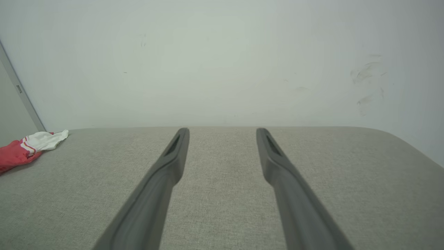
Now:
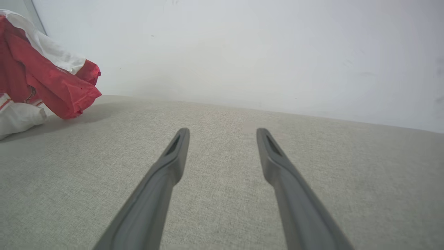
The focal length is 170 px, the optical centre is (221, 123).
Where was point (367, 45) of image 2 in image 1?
[298, 67]
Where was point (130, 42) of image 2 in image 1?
[103, 78]
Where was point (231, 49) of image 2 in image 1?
[195, 79]
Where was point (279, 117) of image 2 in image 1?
[236, 130]
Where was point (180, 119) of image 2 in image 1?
[155, 141]
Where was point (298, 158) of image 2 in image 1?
[248, 158]
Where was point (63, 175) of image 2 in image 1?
[56, 199]
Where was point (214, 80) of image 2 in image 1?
[184, 105]
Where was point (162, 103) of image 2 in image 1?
[137, 130]
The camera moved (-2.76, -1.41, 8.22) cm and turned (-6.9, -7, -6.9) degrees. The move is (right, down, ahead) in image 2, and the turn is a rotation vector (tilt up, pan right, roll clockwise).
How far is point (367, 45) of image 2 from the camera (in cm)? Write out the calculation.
Same point in image 1: (298, 67)
Lens distortion: too large to triangulate
Depth ≈ 40.4 cm
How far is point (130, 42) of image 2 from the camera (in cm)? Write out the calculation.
Same point in image 1: (103, 78)
Lens distortion: small
Without the rotation = (103, 78) rotated by (6.9, 7, 6.9) degrees = (134, 47)
Disparity in y = 47 - 42 = 5 px, too small to triangulate
Depth ≈ 61.4 cm
